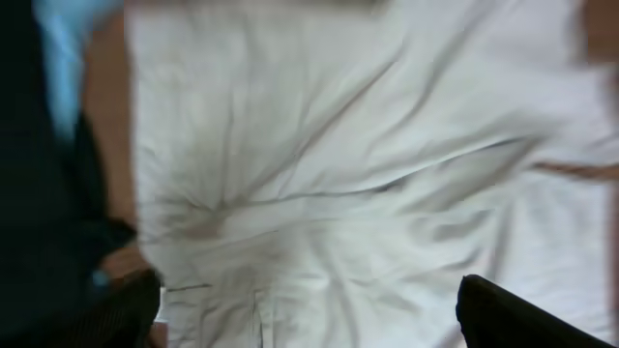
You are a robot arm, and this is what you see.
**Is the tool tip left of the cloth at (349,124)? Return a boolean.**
True

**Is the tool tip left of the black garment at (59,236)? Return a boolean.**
False

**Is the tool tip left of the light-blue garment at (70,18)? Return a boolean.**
False

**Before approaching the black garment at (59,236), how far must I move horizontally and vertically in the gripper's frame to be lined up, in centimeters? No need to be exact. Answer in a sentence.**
In the gripper frame, pointing the fingers straight at the black garment at (59,236) calls for a shift of 23 cm left and 10 cm down.

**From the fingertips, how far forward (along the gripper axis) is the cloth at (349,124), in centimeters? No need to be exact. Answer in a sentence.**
The approach depth from the fingertips to the cloth at (349,124) is about 26 cm.

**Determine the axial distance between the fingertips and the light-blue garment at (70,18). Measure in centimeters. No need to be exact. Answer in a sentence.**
The remaining forward travel before the fingers are even with the light-blue garment at (70,18) is 26 cm.

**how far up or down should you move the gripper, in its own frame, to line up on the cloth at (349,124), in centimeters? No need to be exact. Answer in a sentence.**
The gripper's vertical error to the cloth at (349,124), expressed in its own frame, is 3 cm down.

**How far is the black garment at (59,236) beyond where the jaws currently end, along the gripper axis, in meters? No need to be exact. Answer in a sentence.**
Counting only the direction the gripper points, the black garment at (59,236) is ahead of the jaw tips by 0.16 m.

